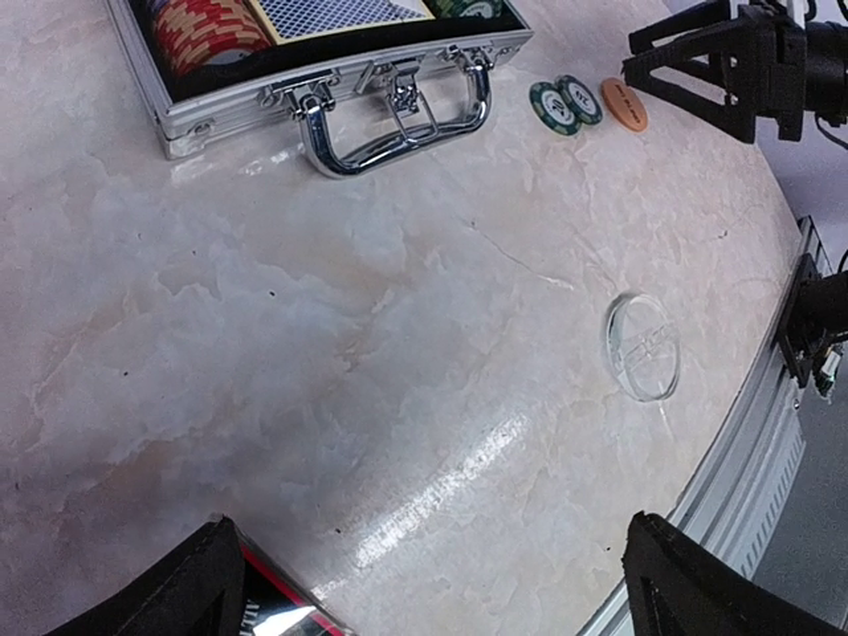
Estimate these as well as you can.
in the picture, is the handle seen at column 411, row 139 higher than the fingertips yes
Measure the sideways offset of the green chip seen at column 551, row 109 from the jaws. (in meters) right by 0.078 metres
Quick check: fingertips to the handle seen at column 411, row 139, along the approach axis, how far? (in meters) approx. 0.149 metres
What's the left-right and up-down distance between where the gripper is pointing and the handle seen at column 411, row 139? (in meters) left by 0.007 metres and up by 0.071 metres
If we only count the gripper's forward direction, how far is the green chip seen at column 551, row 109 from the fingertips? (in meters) approx. 0.231 metres
